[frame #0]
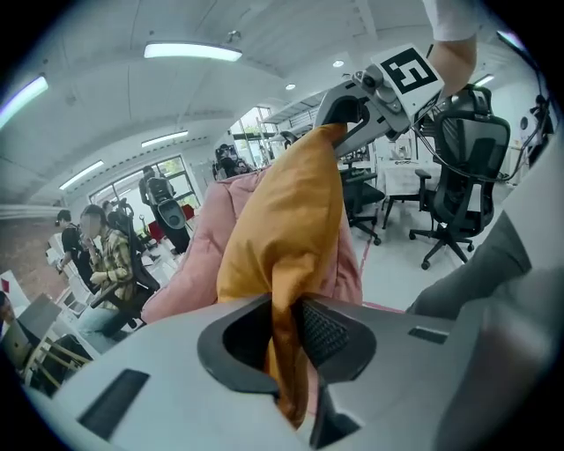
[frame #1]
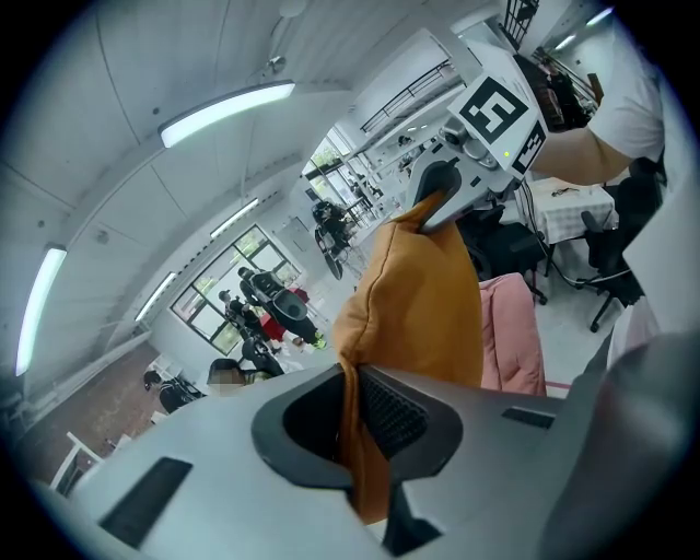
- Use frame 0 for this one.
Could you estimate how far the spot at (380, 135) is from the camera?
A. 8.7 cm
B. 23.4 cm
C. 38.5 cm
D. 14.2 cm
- D. 14.2 cm
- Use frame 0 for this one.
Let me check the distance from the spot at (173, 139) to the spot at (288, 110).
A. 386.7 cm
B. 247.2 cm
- A. 386.7 cm
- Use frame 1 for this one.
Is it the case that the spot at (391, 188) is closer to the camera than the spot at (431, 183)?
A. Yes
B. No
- B. No
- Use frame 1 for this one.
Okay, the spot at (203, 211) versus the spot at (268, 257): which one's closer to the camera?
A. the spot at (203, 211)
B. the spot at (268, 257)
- A. the spot at (203, 211)
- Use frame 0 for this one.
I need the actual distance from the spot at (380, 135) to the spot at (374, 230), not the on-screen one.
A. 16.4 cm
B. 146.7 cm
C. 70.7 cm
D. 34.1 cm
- B. 146.7 cm
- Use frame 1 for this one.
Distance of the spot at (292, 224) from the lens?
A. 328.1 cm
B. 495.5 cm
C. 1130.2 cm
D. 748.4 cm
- B. 495.5 cm
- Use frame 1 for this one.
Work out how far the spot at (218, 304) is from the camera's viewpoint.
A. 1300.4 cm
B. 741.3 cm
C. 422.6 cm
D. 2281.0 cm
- C. 422.6 cm
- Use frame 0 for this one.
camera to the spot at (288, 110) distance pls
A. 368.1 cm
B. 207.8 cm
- B. 207.8 cm
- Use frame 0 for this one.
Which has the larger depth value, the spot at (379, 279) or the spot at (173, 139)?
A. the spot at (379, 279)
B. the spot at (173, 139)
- B. the spot at (173, 139)
